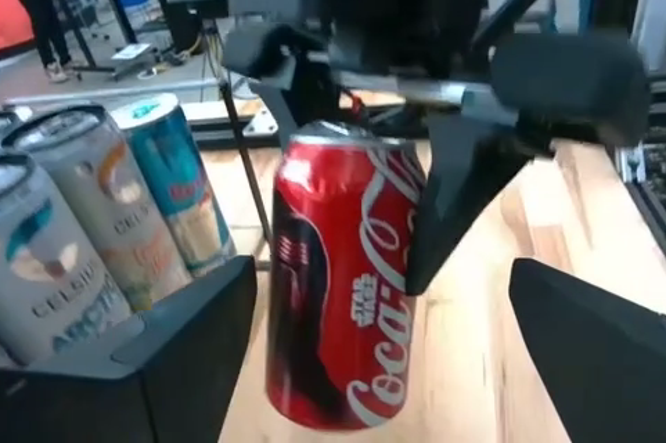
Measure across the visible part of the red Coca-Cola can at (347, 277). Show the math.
Actual span ≈ 5.4 cm
Edges: (271, 272), (404, 282)
Apparent span = √((404 − 271)² + (282 − 272)²) = 133 px
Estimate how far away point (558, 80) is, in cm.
12.8
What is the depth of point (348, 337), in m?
0.177
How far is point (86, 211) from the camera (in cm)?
23.5
